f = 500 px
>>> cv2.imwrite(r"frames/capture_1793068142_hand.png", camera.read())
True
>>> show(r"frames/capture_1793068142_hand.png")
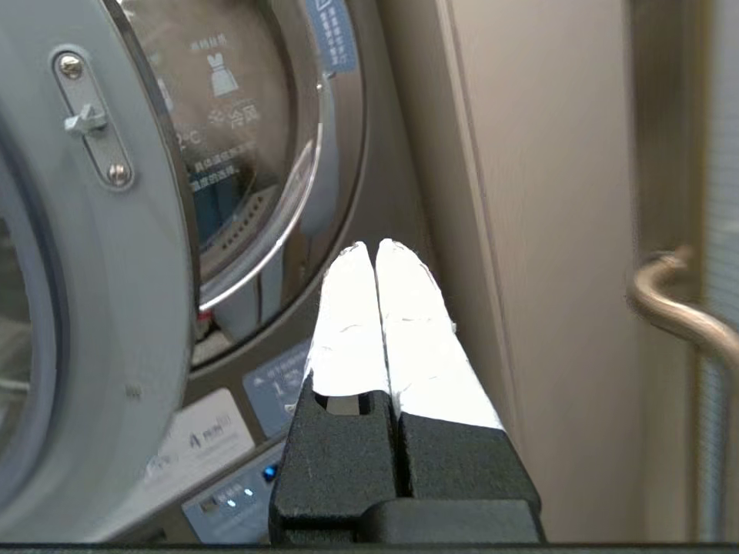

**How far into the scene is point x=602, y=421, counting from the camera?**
~98.2 cm

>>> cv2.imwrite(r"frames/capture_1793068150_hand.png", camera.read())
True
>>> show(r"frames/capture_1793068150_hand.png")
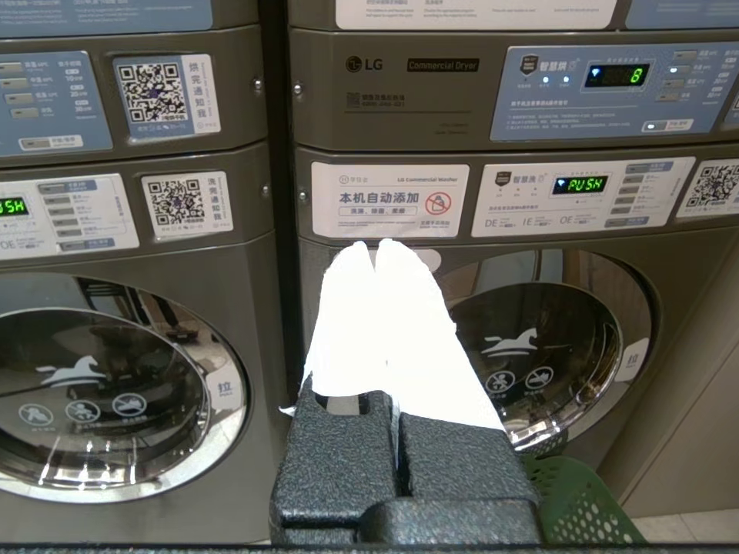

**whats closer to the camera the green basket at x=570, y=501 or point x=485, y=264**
point x=485, y=264

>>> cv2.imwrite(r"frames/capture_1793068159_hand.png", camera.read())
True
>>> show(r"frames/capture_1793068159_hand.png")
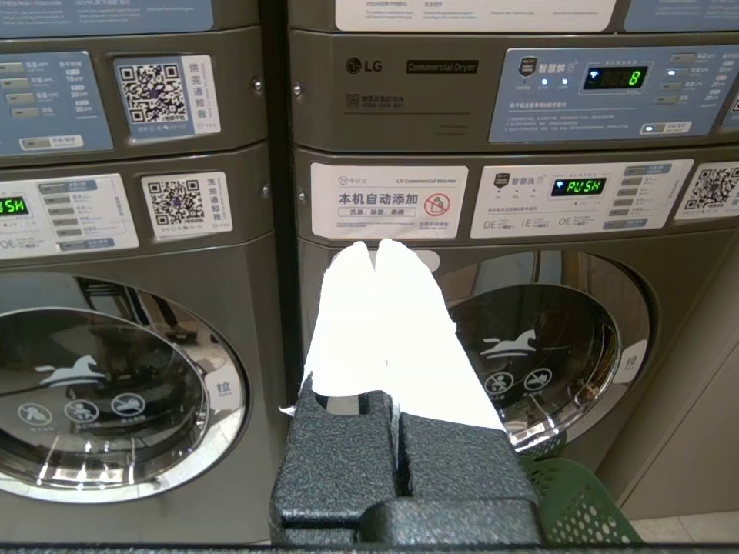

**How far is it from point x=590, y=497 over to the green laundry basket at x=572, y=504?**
~6.3 cm

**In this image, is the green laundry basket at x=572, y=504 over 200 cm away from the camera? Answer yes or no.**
no

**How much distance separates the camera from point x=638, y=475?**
~115.0 cm

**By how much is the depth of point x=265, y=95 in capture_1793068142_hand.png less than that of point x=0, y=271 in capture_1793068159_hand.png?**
10.9 cm

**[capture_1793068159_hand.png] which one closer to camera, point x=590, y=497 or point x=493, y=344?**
point x=493, y=344

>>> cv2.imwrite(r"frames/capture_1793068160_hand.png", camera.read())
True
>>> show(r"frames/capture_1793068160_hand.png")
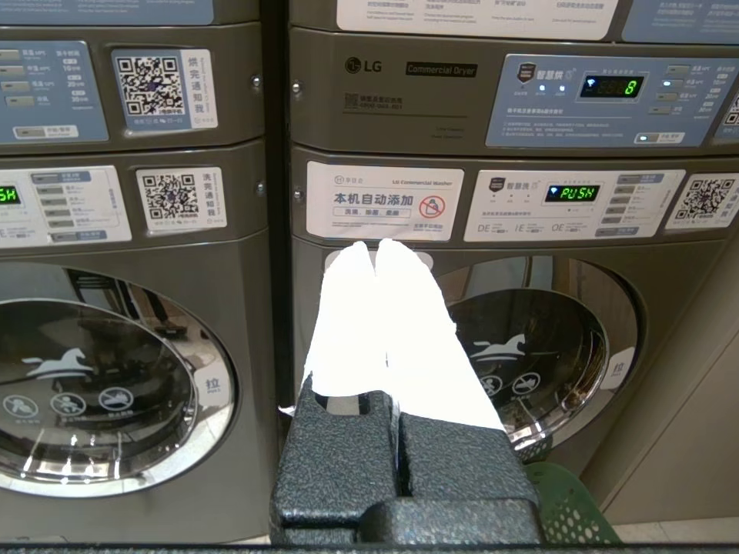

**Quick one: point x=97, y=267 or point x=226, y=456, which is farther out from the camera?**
point x=226, y=456

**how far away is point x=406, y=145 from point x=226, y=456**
~68.1 cm

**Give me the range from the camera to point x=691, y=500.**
~126.4 cm

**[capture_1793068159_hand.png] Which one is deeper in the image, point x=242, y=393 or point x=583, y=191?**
point x=242, y=393

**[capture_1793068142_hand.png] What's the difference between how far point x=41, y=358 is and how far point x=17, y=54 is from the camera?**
~5.3 cm

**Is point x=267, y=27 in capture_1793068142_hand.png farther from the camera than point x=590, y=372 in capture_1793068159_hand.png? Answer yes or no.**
no

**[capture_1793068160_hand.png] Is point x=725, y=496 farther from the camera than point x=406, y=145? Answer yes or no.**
yes

